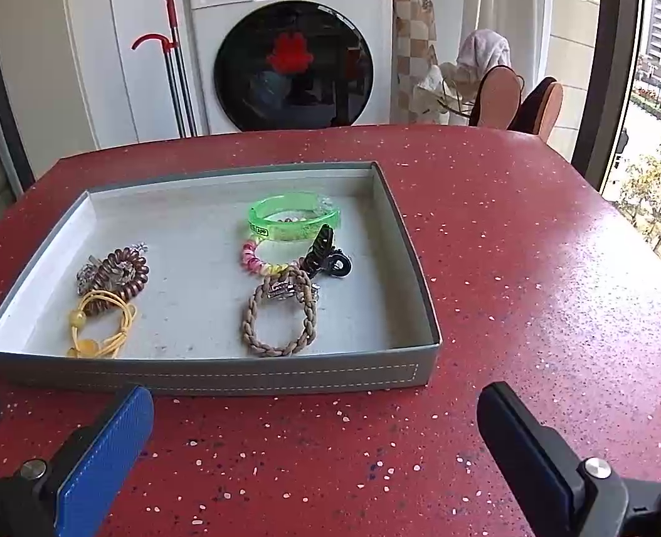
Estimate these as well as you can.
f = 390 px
Is the spot at (425, 410) at a shallower depth than the spot at (280, 178)? Write 1 for yes and 0 for no. Answer: 1
Tell me how far into the scene the spot at (47, 350) sits, measured from the camera. In centimetres, please. Answer: The picture puts the spot at (47, 350) at a depth of 21.7 centimetres.
Where along the depth axis is the spot at (625, 302), counting from the camera (centimetres)? Answer: The scene depth at the spot at (625, 302) is 24.7 centimetres.
How far back from the lens is the spot at (232, 138) (centimetres)? Answer: Along the camera's viewing axis, the spot at (232, 138) is 49.5 centimetres out.
Find the depth of the spot at (559, 191). In centimetres, please. Answer: The distance from the camera to the spot at (559, 191) is 38.1 centimetres.
Give me the range from the camera to the spot at (449, 409). In centimetres, please. Answer: The spot at (449, 409) has a depth from the camera of 19.4 centimetres.
